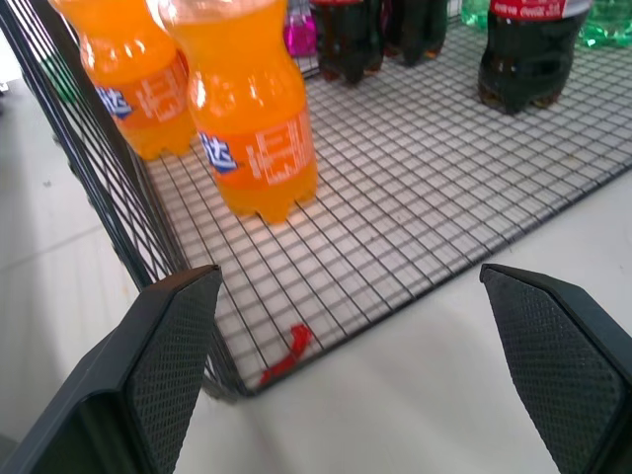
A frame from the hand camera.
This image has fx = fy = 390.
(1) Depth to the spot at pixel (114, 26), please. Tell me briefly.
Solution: Roughly 22.8 cm from the viewpoint.
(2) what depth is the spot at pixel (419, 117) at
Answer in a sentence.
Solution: The spot at pixel (419, 117) sits about 31.2 cm away.
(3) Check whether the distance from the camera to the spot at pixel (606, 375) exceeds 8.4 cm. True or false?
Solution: False.
